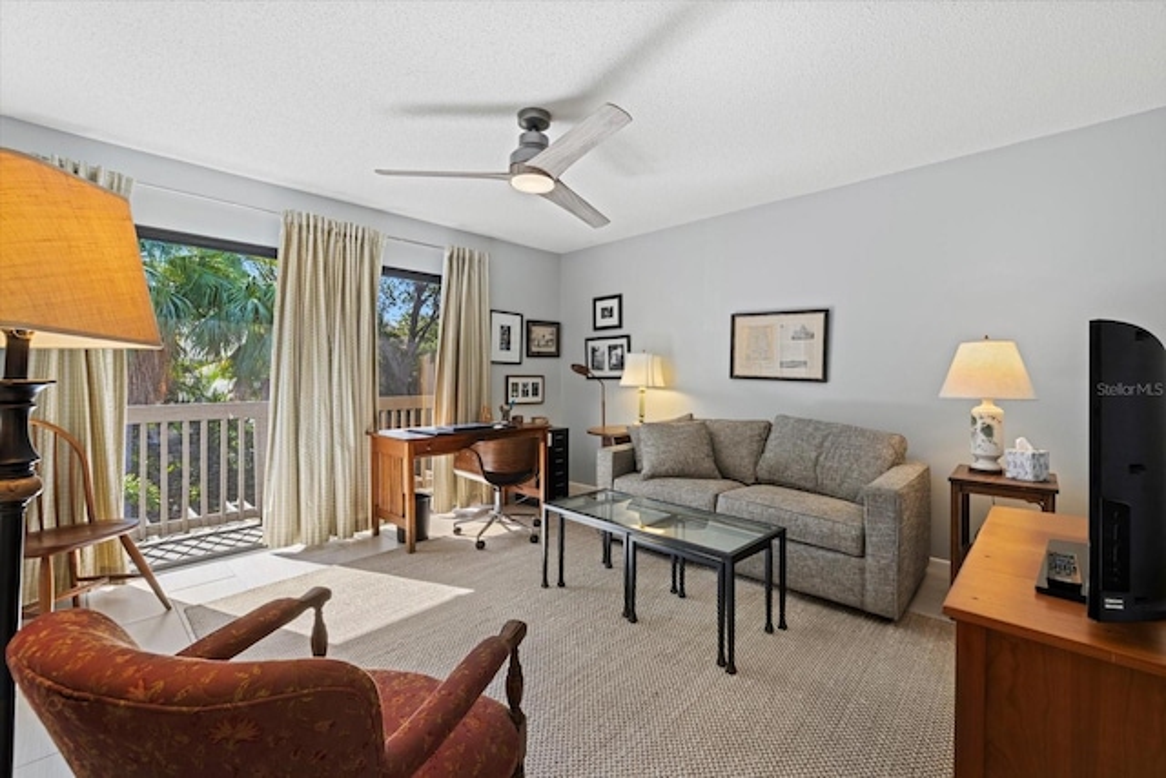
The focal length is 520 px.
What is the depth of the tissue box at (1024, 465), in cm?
252.7
